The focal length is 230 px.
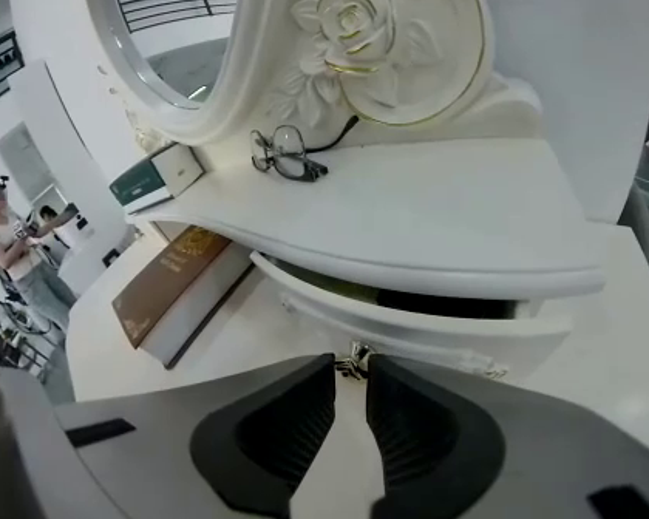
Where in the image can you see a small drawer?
(462, 331)

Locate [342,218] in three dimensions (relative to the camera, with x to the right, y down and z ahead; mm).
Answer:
(9, -22, 125)

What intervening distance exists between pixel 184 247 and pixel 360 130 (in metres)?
0.255

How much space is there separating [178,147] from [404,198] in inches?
15.23

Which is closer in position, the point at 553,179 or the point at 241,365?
the point at 553,179

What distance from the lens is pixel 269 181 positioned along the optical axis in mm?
217

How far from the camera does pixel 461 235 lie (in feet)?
0.279

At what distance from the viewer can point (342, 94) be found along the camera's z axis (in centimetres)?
16.7

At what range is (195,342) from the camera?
234 millimetres

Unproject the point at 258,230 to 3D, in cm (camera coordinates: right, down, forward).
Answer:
(-4.3, -1.8, 14.9)

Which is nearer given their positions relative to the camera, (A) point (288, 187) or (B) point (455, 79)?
(B) point (455, 79)

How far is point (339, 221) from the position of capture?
0.124 m

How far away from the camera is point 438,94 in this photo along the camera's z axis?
0.128 m

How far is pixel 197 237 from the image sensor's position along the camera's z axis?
0.297 m

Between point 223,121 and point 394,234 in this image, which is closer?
point 394,234

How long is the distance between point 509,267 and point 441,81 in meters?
0.138

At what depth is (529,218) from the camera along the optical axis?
76 mm

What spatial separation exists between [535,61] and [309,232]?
0.655 feet
